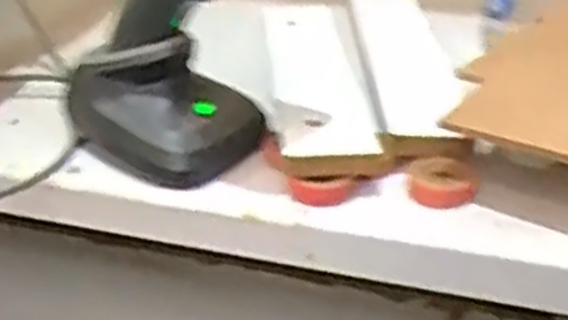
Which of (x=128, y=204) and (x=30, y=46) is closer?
(x=128, y=204)

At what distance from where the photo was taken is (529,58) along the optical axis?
53.9 centimetres

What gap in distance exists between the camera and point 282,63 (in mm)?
611

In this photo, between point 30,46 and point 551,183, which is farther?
point 30,46

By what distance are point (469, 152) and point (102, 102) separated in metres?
0.213

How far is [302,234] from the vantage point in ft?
1.601

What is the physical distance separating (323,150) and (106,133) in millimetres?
140

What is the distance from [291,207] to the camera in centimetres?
50.5

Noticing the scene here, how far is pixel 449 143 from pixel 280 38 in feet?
0.618

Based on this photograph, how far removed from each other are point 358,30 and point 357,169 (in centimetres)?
19.3

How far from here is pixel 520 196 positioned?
19.82 inches

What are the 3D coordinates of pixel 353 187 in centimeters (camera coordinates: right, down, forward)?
(3.8, 1.5, 50.5)

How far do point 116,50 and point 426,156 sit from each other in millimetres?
188

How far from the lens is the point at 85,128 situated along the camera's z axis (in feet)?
1.824

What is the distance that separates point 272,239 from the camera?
1.633 ft

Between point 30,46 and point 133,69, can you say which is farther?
point 30,46

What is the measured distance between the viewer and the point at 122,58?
1.736 feet

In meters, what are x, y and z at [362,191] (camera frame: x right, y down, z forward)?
(0.043, 0.017, 0.507)

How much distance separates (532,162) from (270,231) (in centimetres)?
15.8

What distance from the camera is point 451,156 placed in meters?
0.517

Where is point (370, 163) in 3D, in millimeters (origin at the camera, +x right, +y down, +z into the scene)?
(47, 2, 507)
